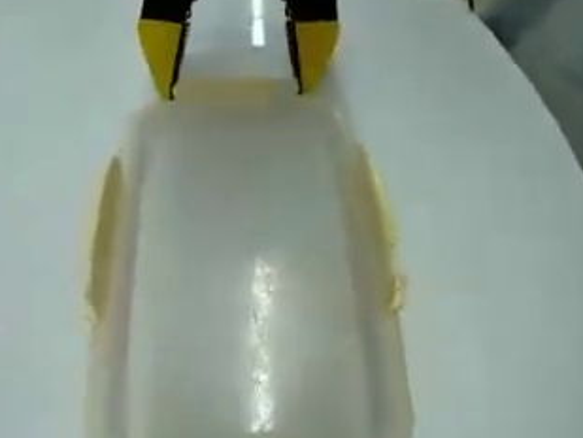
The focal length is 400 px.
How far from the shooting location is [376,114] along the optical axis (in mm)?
220

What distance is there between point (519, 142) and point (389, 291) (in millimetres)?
155

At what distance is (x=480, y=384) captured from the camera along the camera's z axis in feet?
0.451

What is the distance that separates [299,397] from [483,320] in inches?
3.41

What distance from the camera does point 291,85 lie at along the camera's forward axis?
22.4cm

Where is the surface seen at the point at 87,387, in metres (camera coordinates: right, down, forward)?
(-0.074, 0.059, 0.122)

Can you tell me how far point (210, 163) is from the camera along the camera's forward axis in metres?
0.185

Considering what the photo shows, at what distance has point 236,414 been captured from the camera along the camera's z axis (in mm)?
122

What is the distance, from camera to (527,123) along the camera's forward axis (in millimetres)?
243

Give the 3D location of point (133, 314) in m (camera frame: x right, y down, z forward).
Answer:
(-0.060, 0.034, 0.139)

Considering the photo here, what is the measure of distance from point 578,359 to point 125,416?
20.0 cm

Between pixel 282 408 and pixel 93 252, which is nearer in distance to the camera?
pixel 282 408

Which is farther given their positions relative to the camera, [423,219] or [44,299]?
[423,219]

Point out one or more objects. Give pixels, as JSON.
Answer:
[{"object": "clear plastic food container", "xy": [249, 306]}]

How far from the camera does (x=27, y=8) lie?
320 millimetres

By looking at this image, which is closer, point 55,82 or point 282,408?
point 282,408

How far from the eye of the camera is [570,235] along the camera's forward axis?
0.622 feet

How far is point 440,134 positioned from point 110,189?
0.579ft
